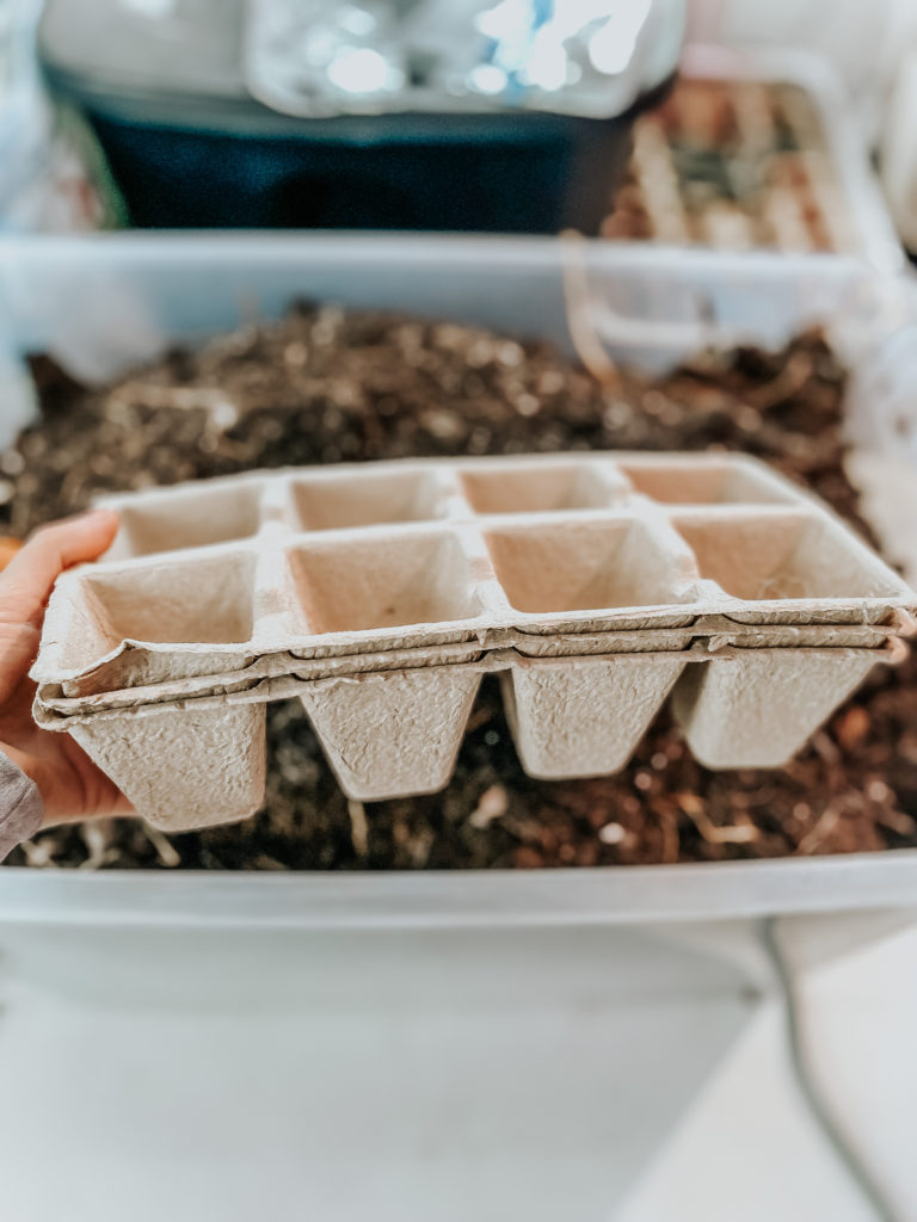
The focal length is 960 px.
the empty tray compartment near (783, 557) max extent (centimetres):
6
distance camera to the empty tray compartment near (783, 557) (centimetres):
25
